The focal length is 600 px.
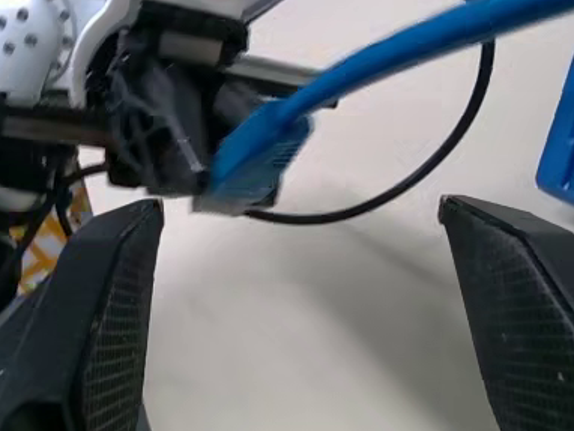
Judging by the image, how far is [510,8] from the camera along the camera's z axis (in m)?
0.066

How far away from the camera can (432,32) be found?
73mm

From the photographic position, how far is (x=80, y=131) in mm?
177

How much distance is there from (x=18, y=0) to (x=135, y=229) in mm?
219

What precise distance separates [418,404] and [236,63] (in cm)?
16.2

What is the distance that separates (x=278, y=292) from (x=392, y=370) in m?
0.091

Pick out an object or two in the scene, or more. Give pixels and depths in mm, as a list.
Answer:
- plug [242, 165]: 110 mm

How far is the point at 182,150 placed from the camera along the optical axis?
12.6 centimetres

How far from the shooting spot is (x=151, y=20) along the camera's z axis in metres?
0.169

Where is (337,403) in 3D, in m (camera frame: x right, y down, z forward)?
(0.022, 0.084, 0.277)

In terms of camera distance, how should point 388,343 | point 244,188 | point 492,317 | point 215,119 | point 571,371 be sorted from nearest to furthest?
point 571,371, point 492,317, point 244,188, point 215,119, point 388,343

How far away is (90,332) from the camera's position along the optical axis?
0.063 meters

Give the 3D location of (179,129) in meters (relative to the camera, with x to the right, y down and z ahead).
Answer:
(-0.025, -0.020, 0.136)

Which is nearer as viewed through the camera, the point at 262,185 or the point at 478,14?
the point at 478,14

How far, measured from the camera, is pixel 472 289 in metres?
0.096

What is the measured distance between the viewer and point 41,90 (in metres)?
0.264

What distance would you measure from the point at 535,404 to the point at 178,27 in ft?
0.451

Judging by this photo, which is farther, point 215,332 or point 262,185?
point 215,332
